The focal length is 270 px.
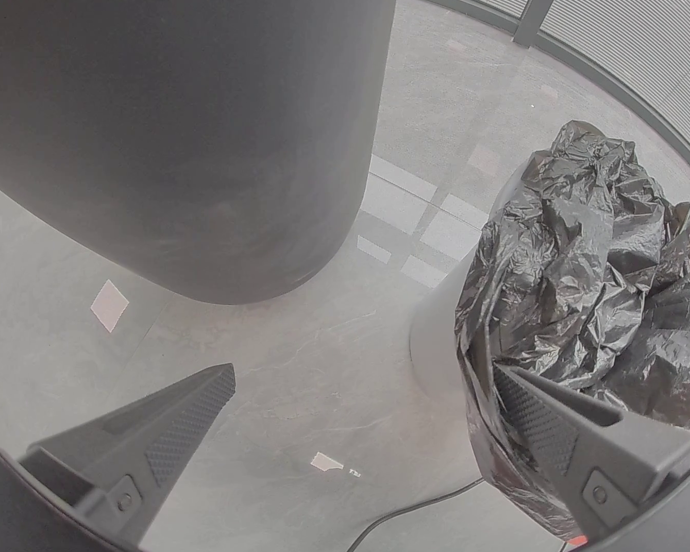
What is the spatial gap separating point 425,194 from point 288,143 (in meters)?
0.324

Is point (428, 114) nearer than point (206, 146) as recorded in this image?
No

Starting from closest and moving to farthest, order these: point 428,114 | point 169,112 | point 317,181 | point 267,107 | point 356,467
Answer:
point 169,112, point 267,107, point 317,181, point 356,467, point 428,114

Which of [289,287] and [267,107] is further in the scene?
[289,287]

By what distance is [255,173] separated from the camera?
11.1cm

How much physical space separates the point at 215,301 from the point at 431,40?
81.3 centimetres

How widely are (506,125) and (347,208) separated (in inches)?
18.35

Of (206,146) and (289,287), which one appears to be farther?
(289,287)

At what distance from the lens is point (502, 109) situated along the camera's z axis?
0.457 m

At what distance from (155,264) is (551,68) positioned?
3.577 ft

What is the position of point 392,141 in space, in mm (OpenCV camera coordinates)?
(82, -231, 417)

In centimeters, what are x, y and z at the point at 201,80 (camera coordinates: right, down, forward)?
(-4.6, -5.8, 6.2)

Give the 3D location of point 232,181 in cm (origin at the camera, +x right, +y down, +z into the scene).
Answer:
(-5.0, -4.0, 10.6)

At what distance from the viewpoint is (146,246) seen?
0.129 m

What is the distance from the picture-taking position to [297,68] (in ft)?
0.261

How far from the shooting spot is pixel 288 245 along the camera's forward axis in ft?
0.634

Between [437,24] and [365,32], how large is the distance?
0.865 meters

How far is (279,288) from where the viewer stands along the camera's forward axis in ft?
0.908

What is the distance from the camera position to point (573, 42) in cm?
51.7

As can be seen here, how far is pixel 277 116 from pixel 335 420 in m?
0.310

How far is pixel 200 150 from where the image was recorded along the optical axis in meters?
0.084

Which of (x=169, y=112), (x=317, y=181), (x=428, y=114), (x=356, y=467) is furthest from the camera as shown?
(x=428, y=114)

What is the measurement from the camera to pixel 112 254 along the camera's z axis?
143 mm
